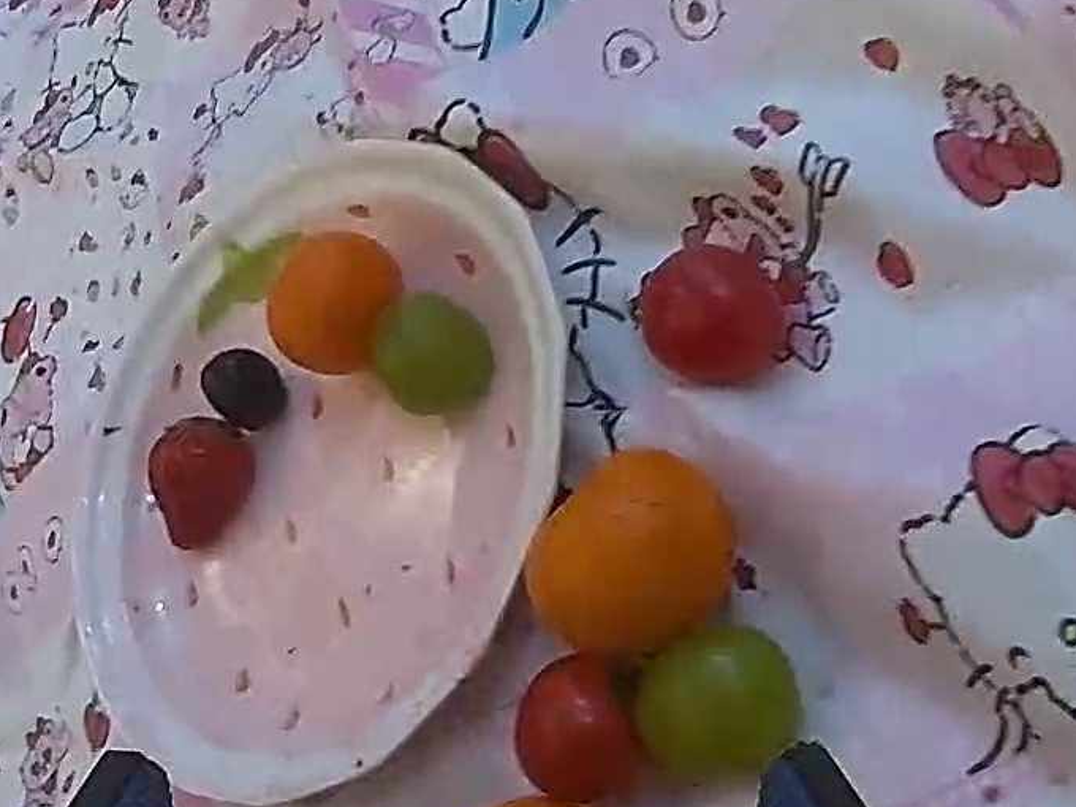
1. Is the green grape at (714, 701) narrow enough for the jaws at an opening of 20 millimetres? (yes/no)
no
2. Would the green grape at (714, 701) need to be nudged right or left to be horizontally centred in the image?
left
